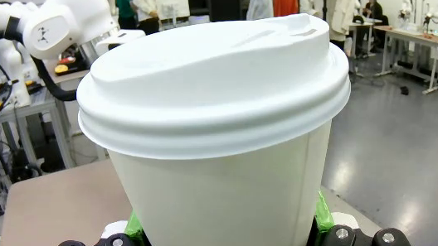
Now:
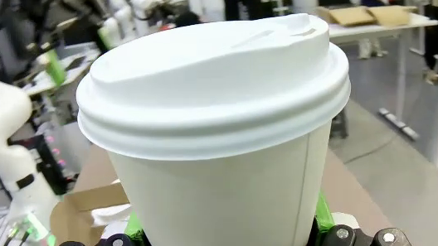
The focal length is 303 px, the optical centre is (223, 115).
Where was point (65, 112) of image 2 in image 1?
out of view
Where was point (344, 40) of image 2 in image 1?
hidden
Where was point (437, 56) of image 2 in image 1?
hidden
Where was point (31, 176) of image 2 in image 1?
out of view
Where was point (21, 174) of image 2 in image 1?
out of view
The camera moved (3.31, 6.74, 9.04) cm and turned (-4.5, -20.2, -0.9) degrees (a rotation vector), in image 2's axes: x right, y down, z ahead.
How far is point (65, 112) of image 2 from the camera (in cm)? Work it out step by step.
Match in image 1: out of view, so can't triangulate
Estimated depth ≈ 224.4 cm
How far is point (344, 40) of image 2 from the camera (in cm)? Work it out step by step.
Match in image 1: hidden, so can't triangulate
Estimated depth ≈ 148.8 cm
